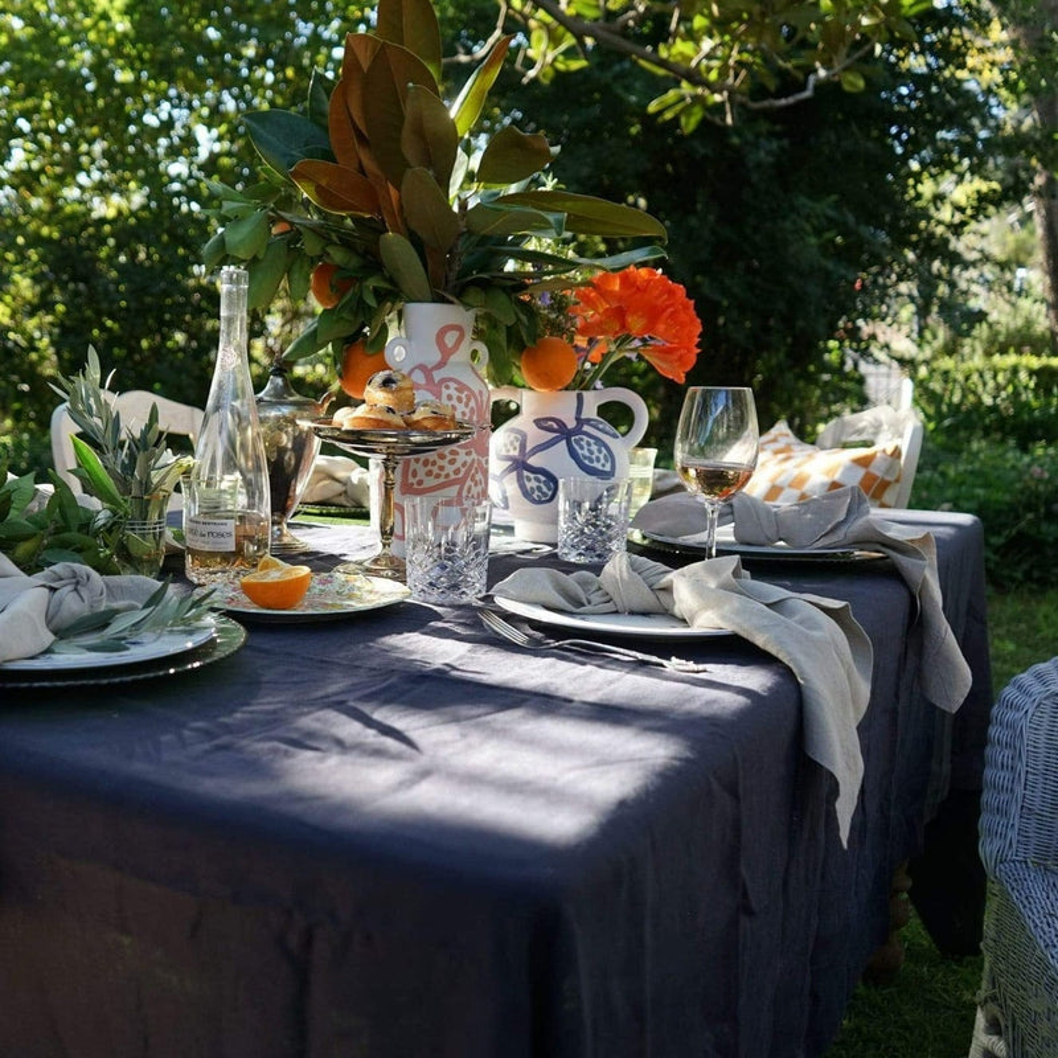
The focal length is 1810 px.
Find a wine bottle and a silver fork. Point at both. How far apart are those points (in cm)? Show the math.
Wine bottle: at (229, 458), depth ≈ 185.7 cm
Silver fork: at (578, 644), depth ≈ 159.3 cm
Difference across the image ≈ 39.1 cm
Depth difference = 185.7 - 159.3 = 26.4 cm
Straight-line distance = √(difference across the image² + depth difference²) = √(39.1² + 26.4²) = 47.2 cm
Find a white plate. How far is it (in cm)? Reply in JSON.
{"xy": [610, 623], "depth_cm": 163.2}
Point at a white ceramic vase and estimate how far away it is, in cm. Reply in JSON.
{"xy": [450, 384], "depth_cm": 199.6}
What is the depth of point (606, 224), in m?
2.06
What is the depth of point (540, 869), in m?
1.15
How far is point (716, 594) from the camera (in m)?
1.62
